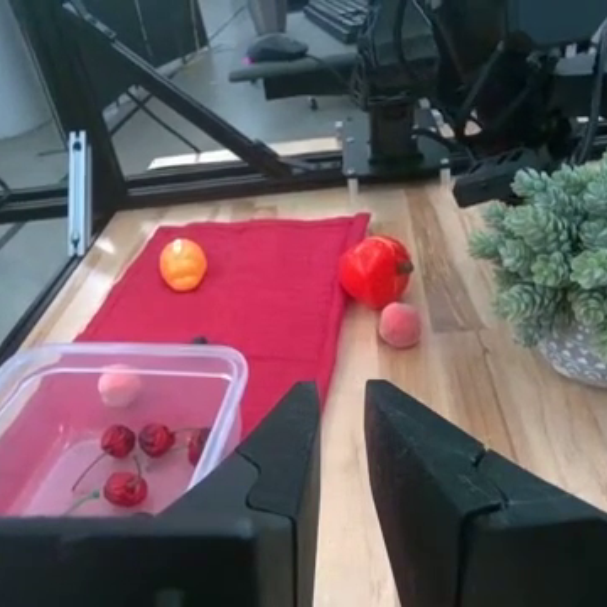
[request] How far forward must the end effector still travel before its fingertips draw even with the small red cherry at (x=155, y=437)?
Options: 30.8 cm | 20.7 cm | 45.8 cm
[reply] 20.7 cm
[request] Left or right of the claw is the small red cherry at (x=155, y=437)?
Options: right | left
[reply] left
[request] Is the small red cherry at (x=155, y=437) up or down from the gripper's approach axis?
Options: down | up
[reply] down
